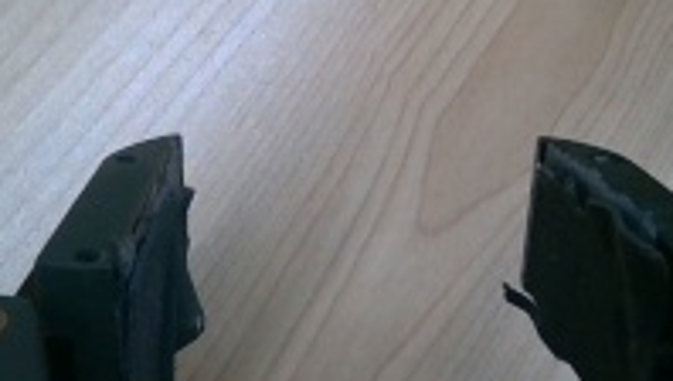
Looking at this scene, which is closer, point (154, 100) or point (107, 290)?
point (107, 290)

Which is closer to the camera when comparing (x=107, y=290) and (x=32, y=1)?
(x=107, y=290)

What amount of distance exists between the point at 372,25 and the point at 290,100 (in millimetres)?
26

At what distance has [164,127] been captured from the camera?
138mm

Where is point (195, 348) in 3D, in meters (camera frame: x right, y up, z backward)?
(-0.025, -0.028, -0.129)

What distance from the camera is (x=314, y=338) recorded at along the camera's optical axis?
0.442 feet

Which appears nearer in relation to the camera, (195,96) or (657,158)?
(195,96)

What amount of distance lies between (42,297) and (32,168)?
0.07 metres

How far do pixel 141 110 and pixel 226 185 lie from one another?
22 mm

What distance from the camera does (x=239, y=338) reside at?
131 mm

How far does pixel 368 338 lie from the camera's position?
137mm

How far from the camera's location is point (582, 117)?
0.536ft

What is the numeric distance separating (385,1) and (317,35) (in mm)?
18

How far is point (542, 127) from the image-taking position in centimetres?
16.0

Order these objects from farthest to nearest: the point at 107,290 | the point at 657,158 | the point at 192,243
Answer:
the point at 657,158, the point at 192,243, the point at 107,290

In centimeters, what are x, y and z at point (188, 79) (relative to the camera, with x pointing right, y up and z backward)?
(-2.9, 2.2, -14.2)

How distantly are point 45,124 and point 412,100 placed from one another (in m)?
0.07

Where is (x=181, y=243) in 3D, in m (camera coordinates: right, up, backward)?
(-0.021, -0.007, -0.100)

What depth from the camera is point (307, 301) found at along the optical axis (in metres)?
0.14

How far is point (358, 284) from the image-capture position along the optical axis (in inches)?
5.50

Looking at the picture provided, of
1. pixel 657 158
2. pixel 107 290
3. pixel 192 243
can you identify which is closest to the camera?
pixel 107 290

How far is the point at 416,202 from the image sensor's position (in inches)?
5.81
